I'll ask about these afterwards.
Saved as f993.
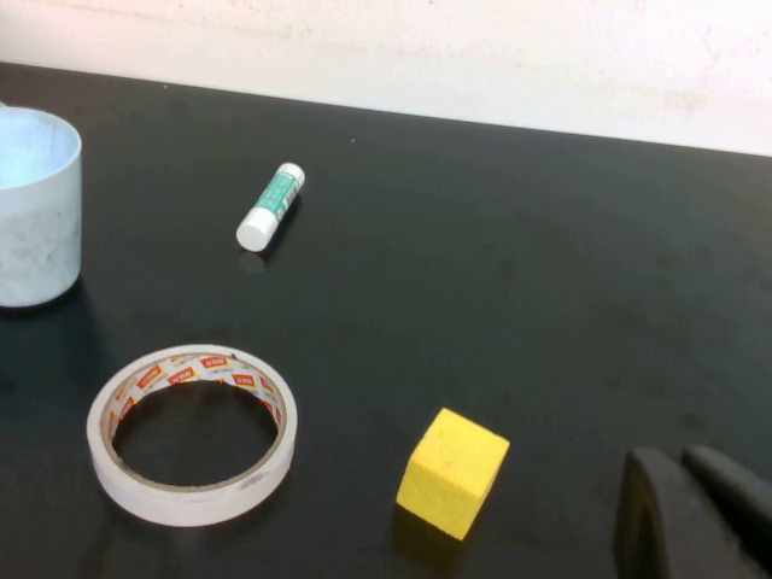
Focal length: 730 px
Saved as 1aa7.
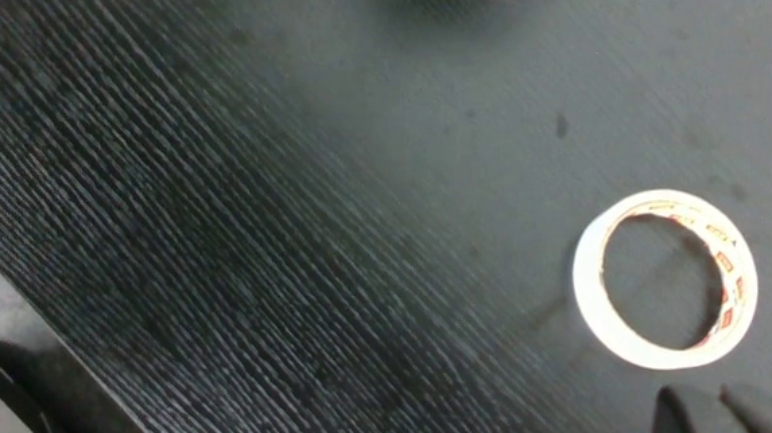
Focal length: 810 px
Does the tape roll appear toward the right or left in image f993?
Left

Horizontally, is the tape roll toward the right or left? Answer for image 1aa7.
Right

